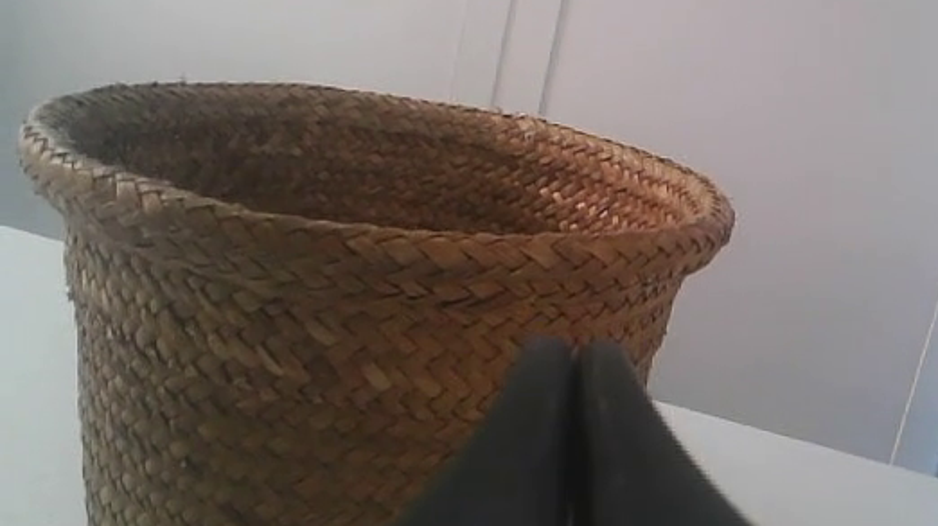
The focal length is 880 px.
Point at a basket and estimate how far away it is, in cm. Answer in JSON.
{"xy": [313, 271], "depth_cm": 23.3}
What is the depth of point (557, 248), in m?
0.248
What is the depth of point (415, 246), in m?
0.233
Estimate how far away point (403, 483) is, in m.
0.271
